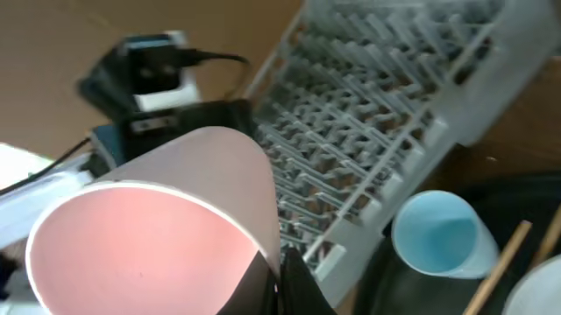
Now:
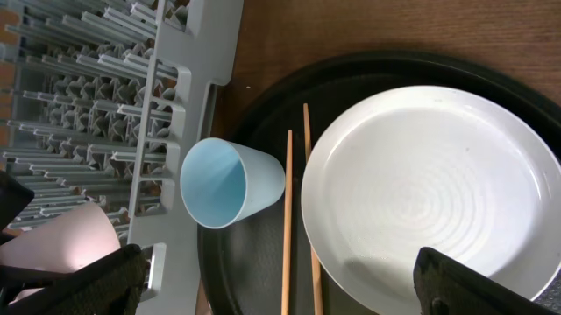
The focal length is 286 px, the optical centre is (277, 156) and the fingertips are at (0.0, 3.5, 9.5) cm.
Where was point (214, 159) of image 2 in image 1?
[442, 210]
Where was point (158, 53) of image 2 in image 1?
[432, 103]
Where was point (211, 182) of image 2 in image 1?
[425, 225]
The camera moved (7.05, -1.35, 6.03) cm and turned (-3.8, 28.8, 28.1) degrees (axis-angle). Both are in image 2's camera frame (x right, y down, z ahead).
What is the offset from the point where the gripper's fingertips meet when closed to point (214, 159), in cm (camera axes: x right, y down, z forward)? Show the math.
Same point in image 1: (442, 210)
Lens distortion: small
Without the rotation = (442, 210) rotated by (3.8, -28.8, -28.1) degrees = (288, 145)
Shift in x = 288 - 214 = 74 px
Pixels from centre = 288 - 277 = 11 px
Depth = (focal length * move right - pixels from centre * move ahead) / shift = (286 * 7.05 - 11 * 6.03) / 74 = (2016.3 - 66.33) / 74 = 1949.97 / 74 = 26.4 cm
Right of the camera = (x - centre x) * depth / focal length = (214 - 277) * 26.4 / 286 = -5.8 cm
Down from the camera = (y - centre y) * depth / focal length = (159 - 156) * 26.4 / 286 = 0.3 cm
From the fingertips = (right, down, depth) - fingertips = (-5.8, 0.3, 26.4) - (0.0, 3.5, 9.5) = (-5.8, -3.2, 16.9) cm
Between the fingers? no
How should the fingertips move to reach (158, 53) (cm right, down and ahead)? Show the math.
Same point in image 1: (432, 103)
Lens distortion: small
Without the rotation = (432, 103) rotated by (3.8, -28.8, -28.1) degrees = (239, 61)
Shift in x = 239 - 158 = 81 px
Pixels from centre = 239 - 277 = -38 px
Depth = (focal length * move right - pixels from centre * move ahead) / shift = (286 * 7.05 - (-38) * 6.03) / 81 = (2016.3 - (-229.14)) / 81 = 2245.44 / 81 = 27.7 cm
Right of the camera ≈ -11.8 cm
Down from the camera ≈ -10.1 cm
From the fingertips = (right, down, depth) - fingertips = (-11.8, -10.1, 27.7) - (0.0, 3.5, 9.5) = (-11.8, -13.6, 18.2) cm
Between the fingers? no
